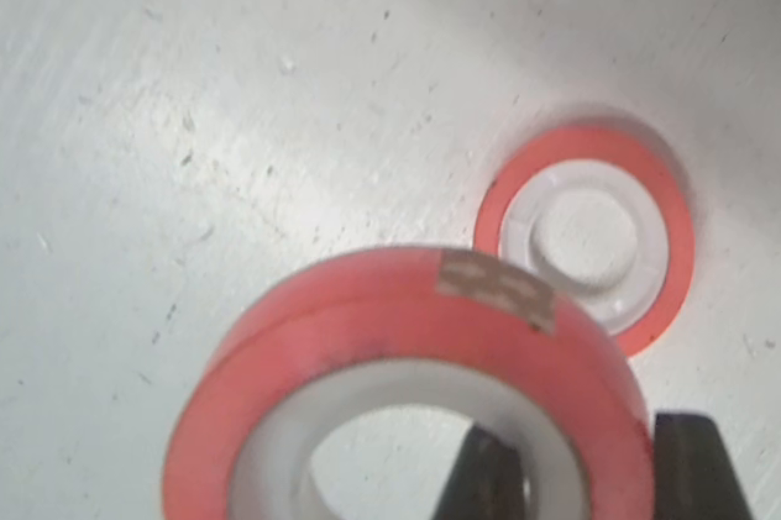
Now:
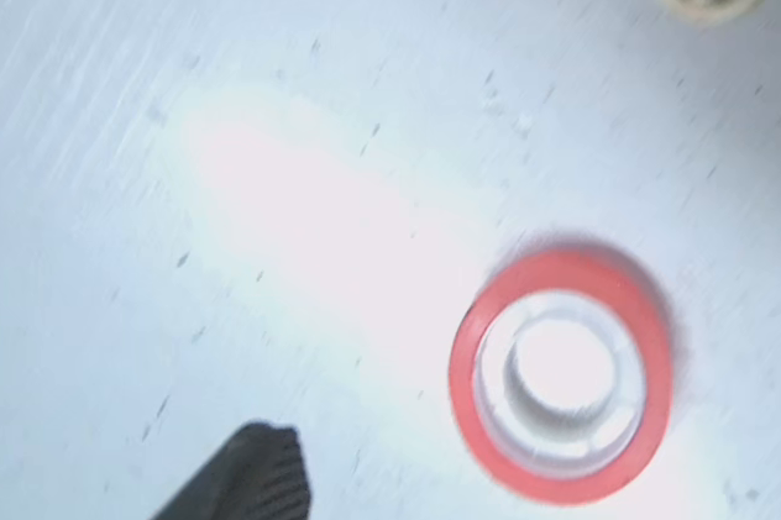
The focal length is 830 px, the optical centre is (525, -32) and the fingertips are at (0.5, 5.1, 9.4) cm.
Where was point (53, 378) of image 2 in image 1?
[50, 291]
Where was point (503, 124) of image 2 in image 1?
[517, 2]
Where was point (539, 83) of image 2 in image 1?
out of view
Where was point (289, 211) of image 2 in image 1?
[298, 102]
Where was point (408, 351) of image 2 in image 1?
[428, 233]
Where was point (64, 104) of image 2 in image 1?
[48, 6]
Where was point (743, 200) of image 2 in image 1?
[754, 63]
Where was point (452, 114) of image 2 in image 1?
out of view
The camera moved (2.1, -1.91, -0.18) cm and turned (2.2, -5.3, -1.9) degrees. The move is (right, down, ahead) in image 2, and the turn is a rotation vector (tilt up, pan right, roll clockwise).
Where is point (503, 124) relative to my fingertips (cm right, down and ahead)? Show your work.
Same point in image 1: (517, 2)
Lens distortion: small, but non-square pixels can throw off triangulation
Depth by eye ~ 19.5 cm
Right of the camera ~ -0.5 cm
Down from the camera ~ 3.4 cm
From the fingertips = (right, down, depth) - fingertips = (-0.5, 3.4, 19.5) - (0.5, 5.1, 9.4) = (-1.0, -1.7, 10.1) cm
Would closing now pinch that exact spot? no
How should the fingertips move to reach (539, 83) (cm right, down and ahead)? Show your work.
Same point in image 1: out of view, so can't triangulate
Depth by eye ~ 19.4 cm
Right of the camera ~ 0.3 cm
Down from the camera ~ 2.5 cm
From the fingertips = (right, down, depth) - fingertips = (0.3, 2.5, 19.4) - (0.5, 5.1, 9.4) = (-0.2, -2.6, 10.0) cm
Would closing now pinch that exact spot? no
